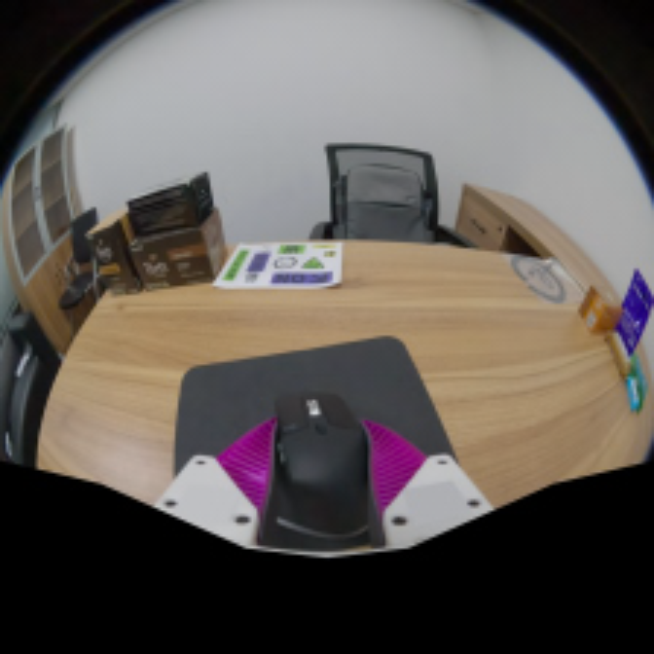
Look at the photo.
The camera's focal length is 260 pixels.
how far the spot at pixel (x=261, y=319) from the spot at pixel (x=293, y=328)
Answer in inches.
Looks like 1.8 in.

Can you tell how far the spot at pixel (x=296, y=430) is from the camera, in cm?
It's roughly 12.9 cm from the lens.

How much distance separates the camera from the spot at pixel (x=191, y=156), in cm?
Estimated at 115.1 cm.

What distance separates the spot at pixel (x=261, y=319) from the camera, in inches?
12.7 in.

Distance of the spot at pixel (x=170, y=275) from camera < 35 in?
yes

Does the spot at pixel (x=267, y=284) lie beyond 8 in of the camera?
yes

